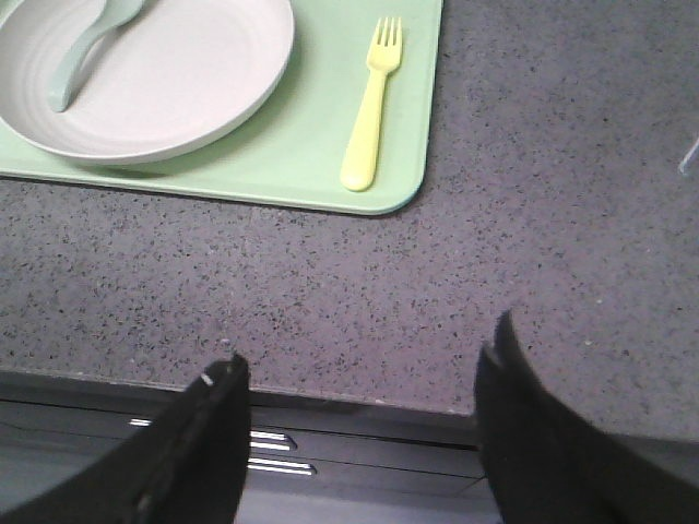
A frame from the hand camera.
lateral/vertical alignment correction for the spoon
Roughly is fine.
206 millimeters left, 65 millimeters up.
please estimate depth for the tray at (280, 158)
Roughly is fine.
~375 millimeters.
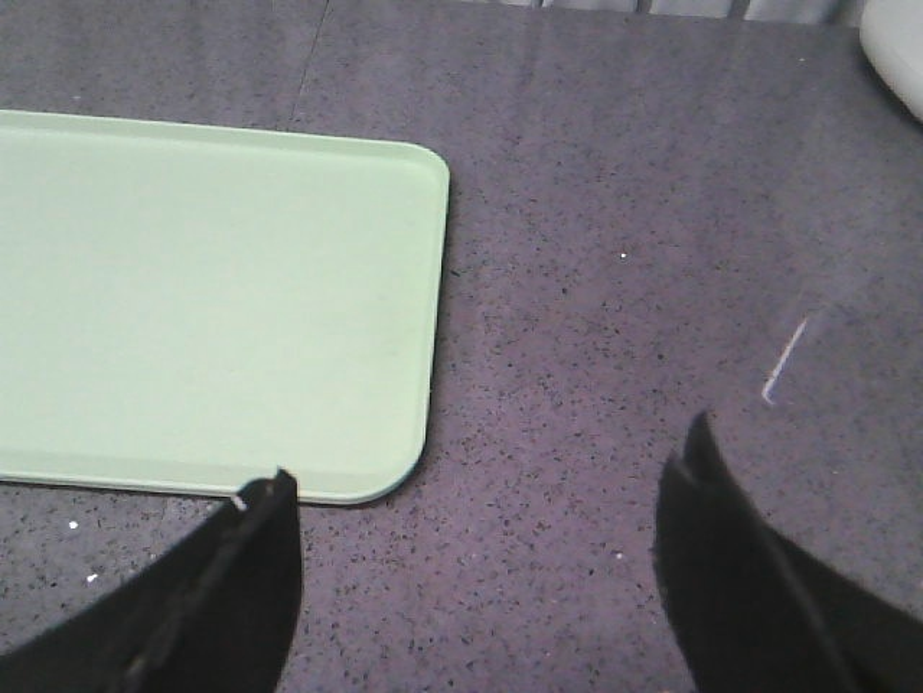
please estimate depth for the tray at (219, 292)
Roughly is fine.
~391 millimeters.
